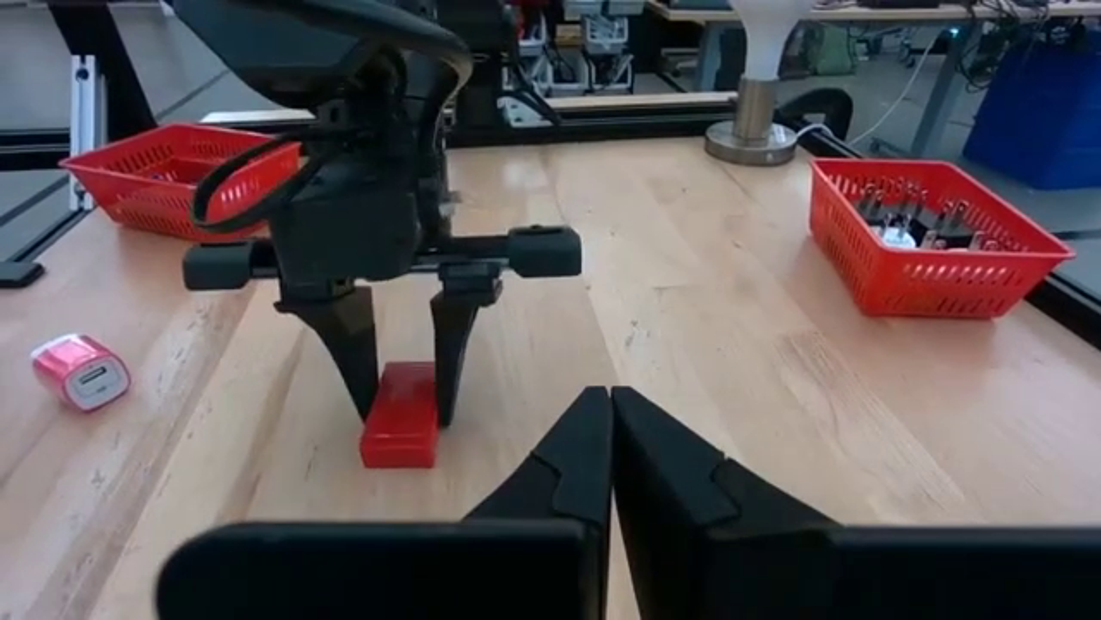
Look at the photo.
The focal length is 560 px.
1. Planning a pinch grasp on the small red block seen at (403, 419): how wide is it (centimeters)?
Roughly 3.4 cm.
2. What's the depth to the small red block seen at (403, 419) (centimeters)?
Roughly 27.5 cm.
